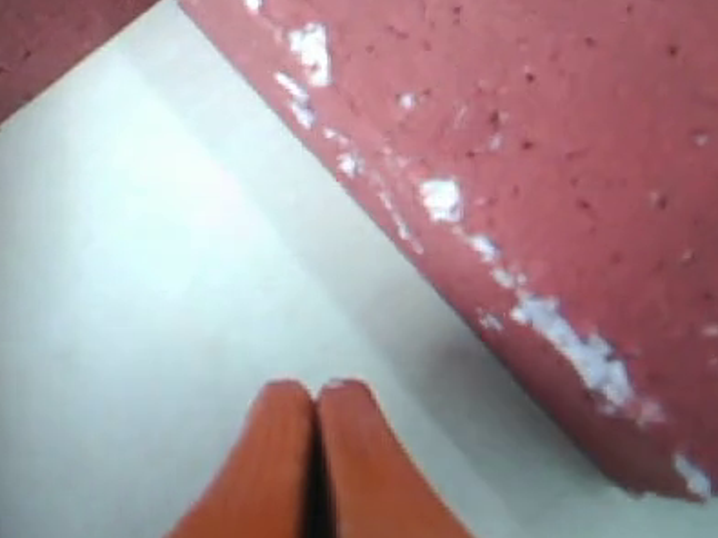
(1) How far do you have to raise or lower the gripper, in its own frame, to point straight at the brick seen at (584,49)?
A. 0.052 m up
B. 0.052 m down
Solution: A
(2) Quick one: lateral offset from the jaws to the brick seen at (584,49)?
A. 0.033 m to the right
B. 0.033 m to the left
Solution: A
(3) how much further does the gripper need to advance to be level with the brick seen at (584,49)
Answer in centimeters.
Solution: 1.2 cm.
